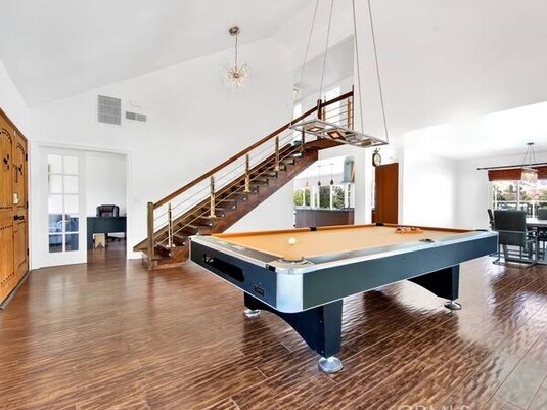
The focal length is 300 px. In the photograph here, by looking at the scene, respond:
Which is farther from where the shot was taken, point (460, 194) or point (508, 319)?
point (460, 194)

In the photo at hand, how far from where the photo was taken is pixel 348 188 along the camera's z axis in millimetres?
11153

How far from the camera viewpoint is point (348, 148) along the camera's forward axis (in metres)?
7.82

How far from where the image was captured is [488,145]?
661 cm

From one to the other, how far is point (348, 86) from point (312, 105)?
1459 mm

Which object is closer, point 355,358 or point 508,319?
point 355,358

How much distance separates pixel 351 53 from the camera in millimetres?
8195

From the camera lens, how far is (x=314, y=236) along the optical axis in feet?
9.41

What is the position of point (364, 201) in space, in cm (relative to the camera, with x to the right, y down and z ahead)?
(243, -8, 791)

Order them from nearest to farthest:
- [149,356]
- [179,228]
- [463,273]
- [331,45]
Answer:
1. [149,356]
2. [463,273]
3. [179,228]
4. [331,45]

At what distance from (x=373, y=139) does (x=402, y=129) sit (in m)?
2.82

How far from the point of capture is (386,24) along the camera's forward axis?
5.86 metres

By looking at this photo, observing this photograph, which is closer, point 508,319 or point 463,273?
point 508,319

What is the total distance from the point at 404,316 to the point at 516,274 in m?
2.89

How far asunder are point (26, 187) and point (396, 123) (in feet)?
20.6

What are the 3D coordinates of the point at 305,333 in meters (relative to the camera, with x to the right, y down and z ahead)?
(0.22, 0.88, 2.06)

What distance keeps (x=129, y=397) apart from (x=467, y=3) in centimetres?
614

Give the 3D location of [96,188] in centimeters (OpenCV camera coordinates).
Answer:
(-489, -45, 880)

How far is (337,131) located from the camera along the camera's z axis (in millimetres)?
3189

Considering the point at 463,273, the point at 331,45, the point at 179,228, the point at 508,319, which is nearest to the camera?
the point at 508,319

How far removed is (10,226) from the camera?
371cm

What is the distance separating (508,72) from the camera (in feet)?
13.5

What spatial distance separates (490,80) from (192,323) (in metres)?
5.13
